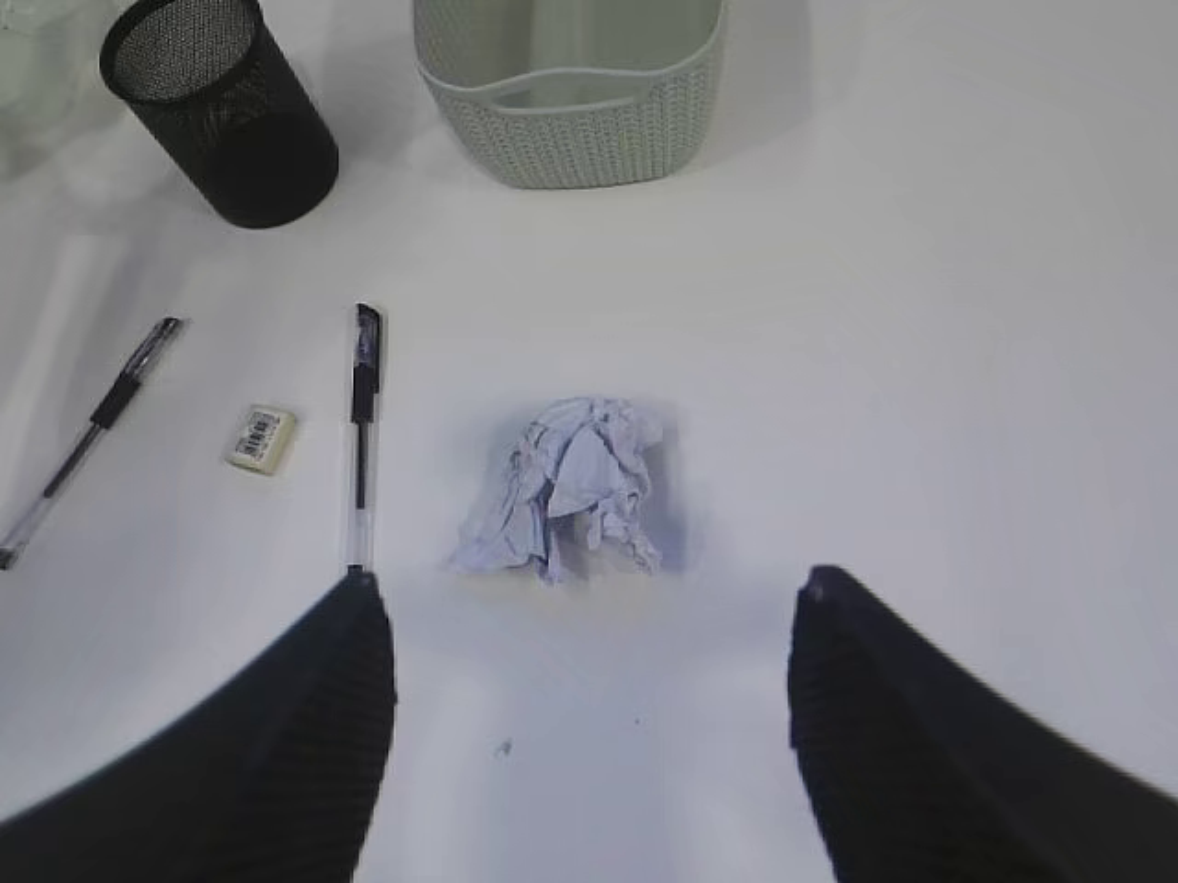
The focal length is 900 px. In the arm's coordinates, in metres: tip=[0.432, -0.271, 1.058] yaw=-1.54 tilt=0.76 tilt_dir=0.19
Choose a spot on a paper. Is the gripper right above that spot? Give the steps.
Paper: at (575, 464)
Where the gripper would land: (675, 674)
Gap right in the picture: about -0.037 m
Gap up in the picture: about 0.086 m
Picture right, in the arm's axes = (cos(yaw), sin(yaw)) = (cos(-1.54), sin(-1.54)) = (0.031, -1.000)
Picture up, in the arm's axes = (-sin(yaw), cos(yaw)) = (1.000, 0.031)
Move = gap right * picture right + gap up * picture up = -0.037 * (0.031, -1.000) + 0.086 * (1.000, 0.031) = (0.085, 0.040) m
Target = tip + move = (0.432, -0.271) + (0.085, 0.040) = (0.517, -0.231) m
Distance to move = sqrt(0.085^2 + 0.040^2) = 0.094 m
Lined up (within 0.02 m)? 0.094 >= 0.02, so no
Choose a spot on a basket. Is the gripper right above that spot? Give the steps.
Basket: at (565, 92)
Where the gripper would land: (675, 674)
Gap right in the picture: about -0.035 m
Gap up in the picture: about 0.254 m
Picture right, in the arm's axes = (cos(yaw), sin(yaw)) = (cos(-1.54), sin(-1.54)) = (0.031, -1.000)
Picture up, in the arm's axes = (-sin(yaw), cos(yaw)) = (1.000, 0.031)
Move = gap right * picture right + gap up * picture up = -0.035 * (0.031, -1.000) + 0.254 * (1.000, 0.031) = (0.253, 0.043) m
Target = tip + move = (0.432, -0.271) + (0.253, 0.043) = (0.685, -0.228) m
Distance to move = sqrt(0.253^2 + 0.043^2) = 0.257 m
Lined up (within 0.02 m)? 0.257 >= 0.02, so no
